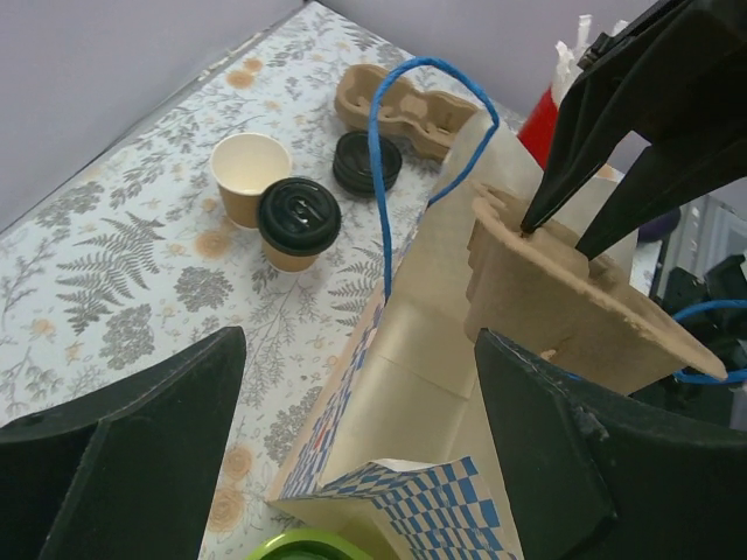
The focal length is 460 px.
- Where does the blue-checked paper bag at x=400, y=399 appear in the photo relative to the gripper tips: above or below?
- In the photo, the blue-checked paper bag at x=400, y=399 is below the gripper tips.
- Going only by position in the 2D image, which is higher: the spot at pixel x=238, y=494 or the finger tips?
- In the 2D image, the finger tips appear higher than the spot at pixel x=238, y=494.
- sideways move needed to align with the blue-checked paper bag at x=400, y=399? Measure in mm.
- Should be 41 mm to the right.
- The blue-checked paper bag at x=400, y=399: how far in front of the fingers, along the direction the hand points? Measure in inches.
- The blue-checked paper bag at x=400, y=399: 5.6 in.
